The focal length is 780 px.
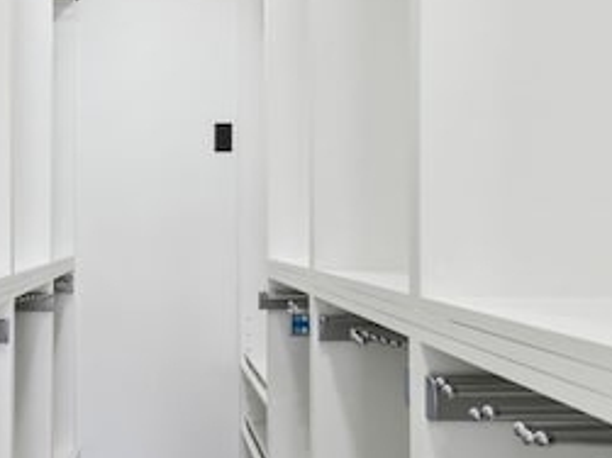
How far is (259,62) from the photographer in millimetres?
3156

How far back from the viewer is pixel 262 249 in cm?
312

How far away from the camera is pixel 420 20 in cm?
103

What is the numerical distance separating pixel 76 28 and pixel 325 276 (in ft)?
6.48

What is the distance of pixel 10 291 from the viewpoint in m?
1.64

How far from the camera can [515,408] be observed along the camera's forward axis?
942 millimetres

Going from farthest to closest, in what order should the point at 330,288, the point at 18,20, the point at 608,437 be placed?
1. the point at 18,20
2. the point at 330,288
3. the point at 608,437

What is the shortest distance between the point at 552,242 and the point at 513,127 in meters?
0.15

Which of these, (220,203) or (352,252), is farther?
(220,203)

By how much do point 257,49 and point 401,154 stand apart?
1552mm

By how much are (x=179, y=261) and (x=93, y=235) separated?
0.37 meters

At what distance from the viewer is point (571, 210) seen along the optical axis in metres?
1.04

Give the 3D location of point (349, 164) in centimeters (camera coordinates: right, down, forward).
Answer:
(9, -14, 175)

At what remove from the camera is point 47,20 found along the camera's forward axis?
238 cm

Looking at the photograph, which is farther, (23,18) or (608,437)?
(23,18)

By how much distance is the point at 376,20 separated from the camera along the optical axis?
68.4 inches

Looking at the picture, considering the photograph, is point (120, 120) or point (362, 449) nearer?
point (362, 449)

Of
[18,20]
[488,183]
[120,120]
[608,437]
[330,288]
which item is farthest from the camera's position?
[120,120]

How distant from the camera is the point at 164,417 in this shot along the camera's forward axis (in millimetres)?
3110

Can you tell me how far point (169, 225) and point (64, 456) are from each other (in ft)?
3.26

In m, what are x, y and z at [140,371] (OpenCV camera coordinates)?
(-0.68, 0.59, 3.10)

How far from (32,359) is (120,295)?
714 millimetres

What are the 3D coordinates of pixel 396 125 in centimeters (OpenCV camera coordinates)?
(19, -23, 176)
